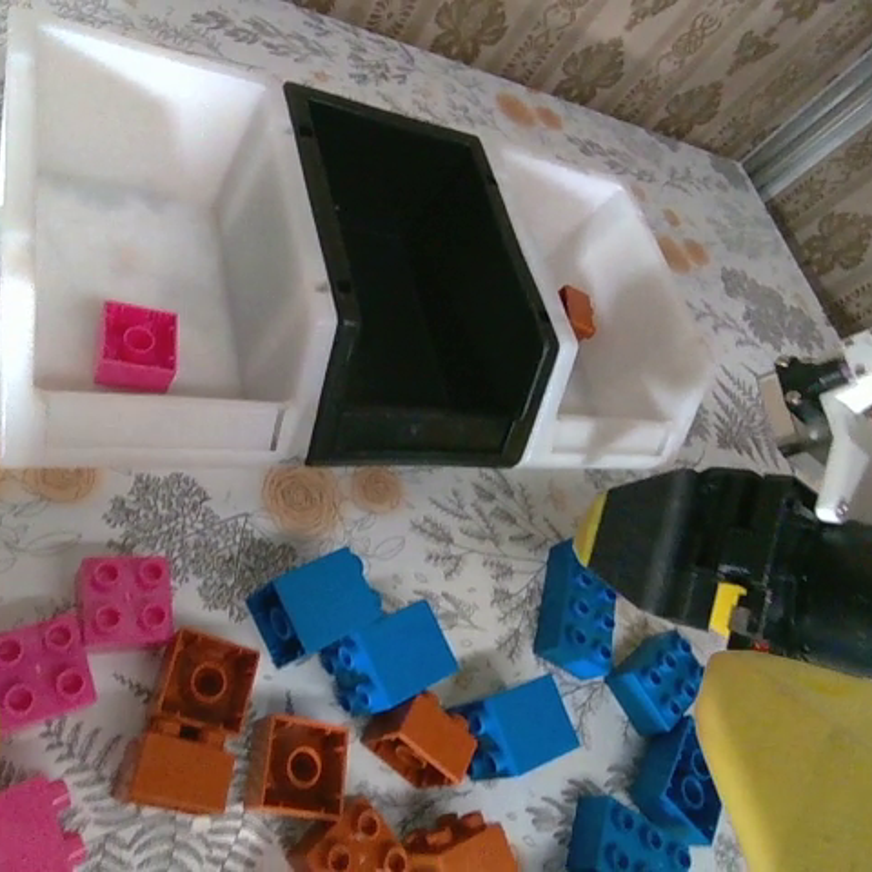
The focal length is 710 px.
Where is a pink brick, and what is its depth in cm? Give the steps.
Pixel: (138, 347)
Opposite edges: (99, 344), (177, 353)
Apparent span = sqrt((177 - 99)^2 + (353 - 344)^2) = 79 px
True span: about 3.2 cm
Depth = focal length * true span / apparent span = 710 * 3.2 / 79 = 28.8 cm
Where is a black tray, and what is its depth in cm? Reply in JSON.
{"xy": [420, 435], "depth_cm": 32.8}
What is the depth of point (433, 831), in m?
0.264
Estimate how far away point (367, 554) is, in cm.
33.2
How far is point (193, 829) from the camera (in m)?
0.248
